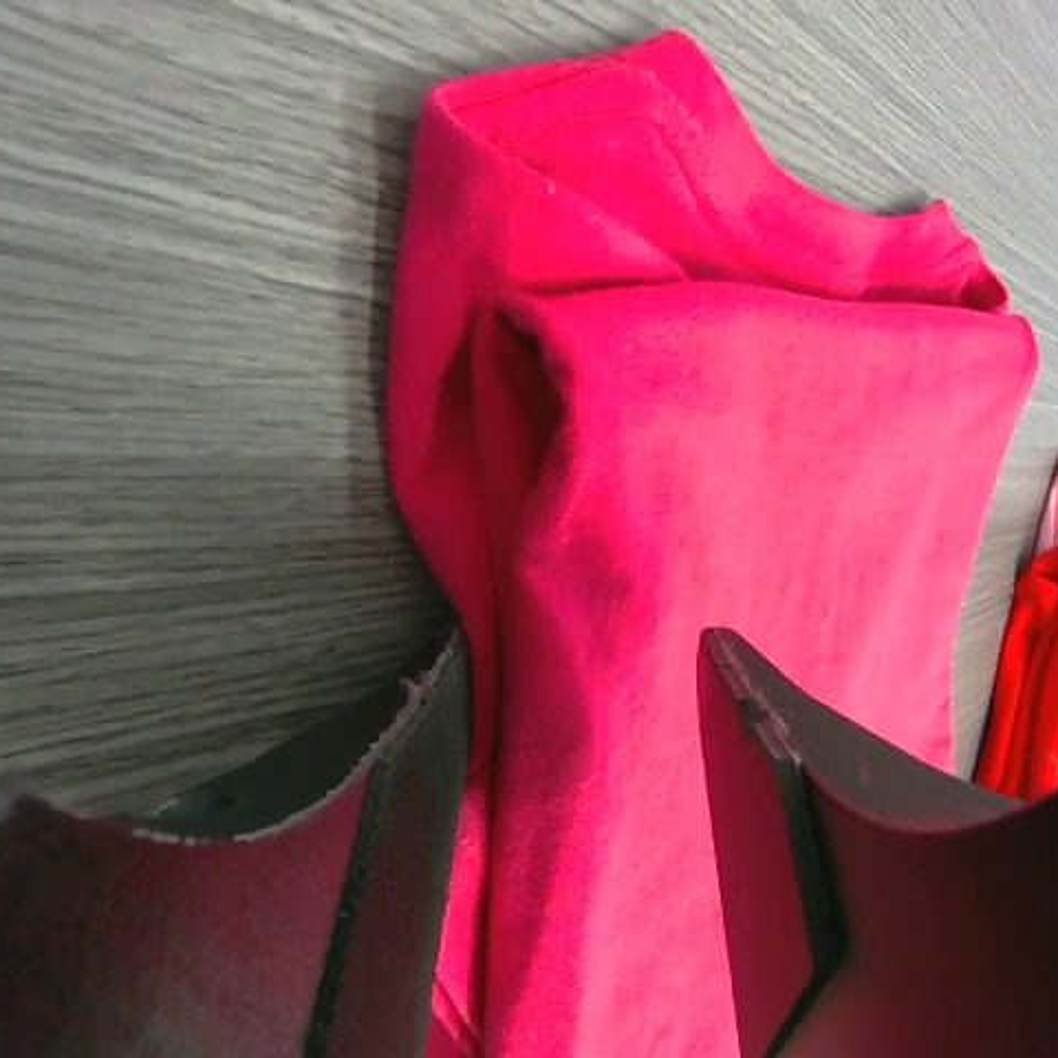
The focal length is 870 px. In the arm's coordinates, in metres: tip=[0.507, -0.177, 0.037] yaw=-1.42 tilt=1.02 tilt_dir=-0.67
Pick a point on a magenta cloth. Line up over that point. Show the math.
Magenta cloth: pixel (741, 463)
Where the gripper would land: (590, 639)
Gap right in the picture ~ 0.041 m
Gap up in the picture ~ 0.025 m
Picture right, in the arm's axes = (cos(yaw), sin(yaw)) = (cos(-1.42), sin(-1.42)) = (0.150, -0.989)
Picture up, in the arm's axes = (-sin(yaw), cos(yaw)) = (0.989, 0.150)
Move = gap right * picture right + gap up * picture up = 0.041 * (0.150, -0.989) + 0.025 * (0.989, 0.150) = (0.031, -0.037) m
Goal = tip + move = (0.507, -0.177) + (0.031, -0.037) = (0.538, -0.214) m
Length of the move = sqrt(0.031**2 + (-0.037)**2) = 0.048 m
Lined up to begin with (within 0.02 m)? 0.048 >= 0.02, so no
